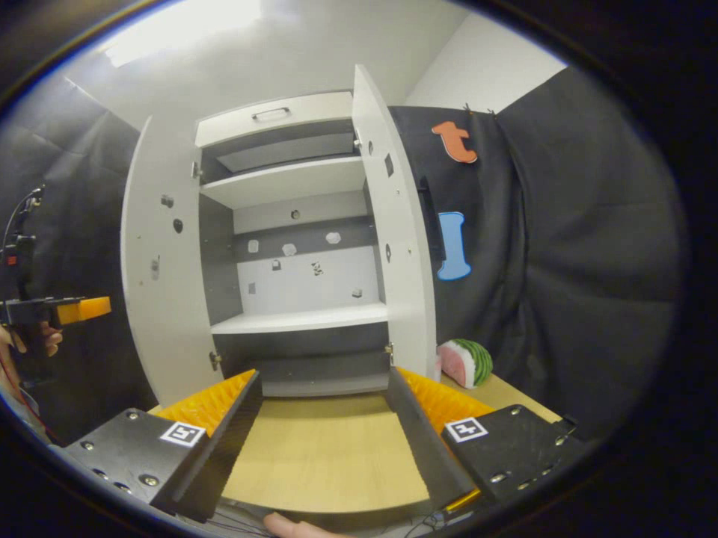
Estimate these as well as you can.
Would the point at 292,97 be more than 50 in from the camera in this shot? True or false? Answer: False.
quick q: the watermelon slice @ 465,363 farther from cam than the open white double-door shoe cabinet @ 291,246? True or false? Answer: False.
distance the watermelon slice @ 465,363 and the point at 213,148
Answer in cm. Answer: 109.5 cm.
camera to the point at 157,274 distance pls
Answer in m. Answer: 0.339 m.
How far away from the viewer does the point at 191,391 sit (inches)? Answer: 13.9 in.
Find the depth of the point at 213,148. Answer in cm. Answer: 55.2 cm.
